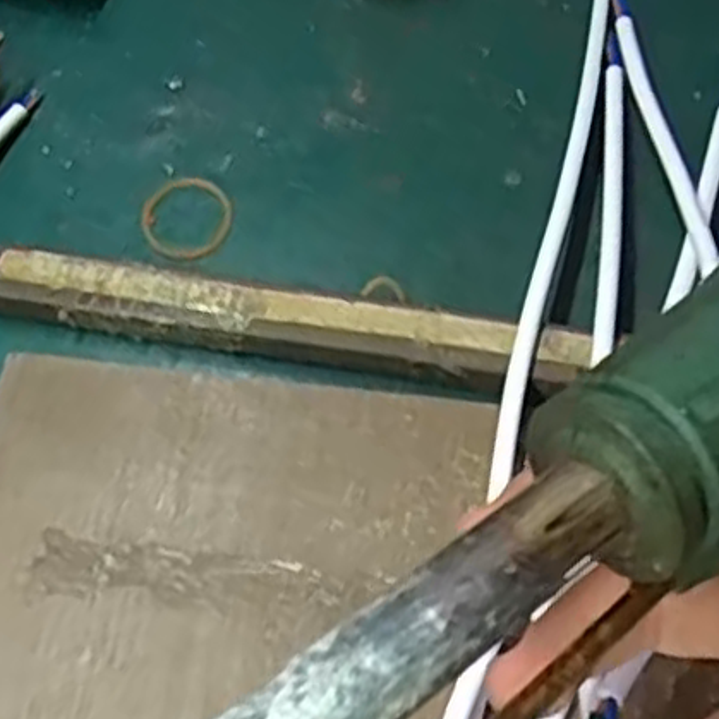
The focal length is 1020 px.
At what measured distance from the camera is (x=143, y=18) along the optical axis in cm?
39.9

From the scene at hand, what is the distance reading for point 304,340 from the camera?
0.322 meters

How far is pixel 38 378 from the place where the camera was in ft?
1.062

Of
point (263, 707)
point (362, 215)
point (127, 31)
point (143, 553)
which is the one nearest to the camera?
point (263, 707)

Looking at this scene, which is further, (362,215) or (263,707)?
(362,215)

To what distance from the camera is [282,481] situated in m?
0.309

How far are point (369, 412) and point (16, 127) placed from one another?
17.2 cm

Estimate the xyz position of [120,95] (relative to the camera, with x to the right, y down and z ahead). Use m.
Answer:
(-0.089, -0.100, 0.383)

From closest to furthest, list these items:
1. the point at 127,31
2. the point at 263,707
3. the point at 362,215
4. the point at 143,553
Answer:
the point at 263,707 < the point at 143,553 < the point at 362,215 < the point at 127,31

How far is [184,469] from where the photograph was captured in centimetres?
31.1

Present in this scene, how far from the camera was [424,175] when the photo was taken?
36.2 centimetres

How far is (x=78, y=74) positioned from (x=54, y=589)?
0.194 metres

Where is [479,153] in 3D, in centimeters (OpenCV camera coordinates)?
(4.4, -7.5, 36.5)

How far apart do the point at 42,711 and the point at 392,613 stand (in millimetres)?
195

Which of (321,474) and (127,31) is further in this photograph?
(127,31)

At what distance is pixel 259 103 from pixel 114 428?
134mm

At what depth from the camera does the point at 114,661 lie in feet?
0.948

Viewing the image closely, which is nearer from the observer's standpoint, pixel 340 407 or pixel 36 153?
pixel 340 407

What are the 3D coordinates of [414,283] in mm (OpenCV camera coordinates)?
(19, -26, 341)

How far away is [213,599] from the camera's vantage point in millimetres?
295

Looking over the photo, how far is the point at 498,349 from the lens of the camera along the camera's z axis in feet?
1.032
